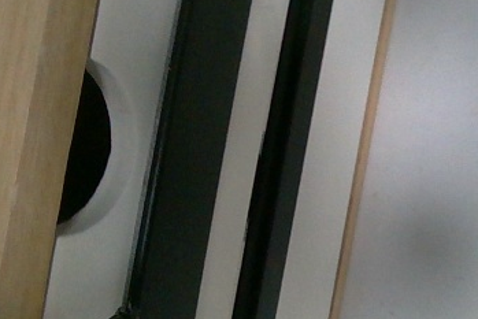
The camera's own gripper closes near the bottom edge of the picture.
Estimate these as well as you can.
**Question:** Which way must you shift to be aligned with the handle seen at (x=277, y=207): left or right?
**Answer:** left

